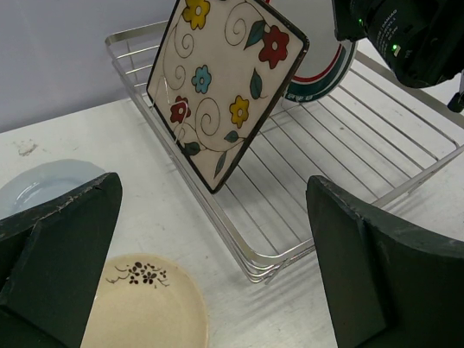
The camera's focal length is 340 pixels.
**Question:** Is the claw right of the dish rack seen at 369,150?
**Answer:** No.

**Question:** Which way must the tilted square plate seen at 226,72 move to reach the dish rack seen at 369,150, left or right?
**Answer:** right

**Question:** Should the dish rack seen at 369,150 go down or up in the frame in order to reach the tilted square plate seen at 226,72?
**Answer:** up

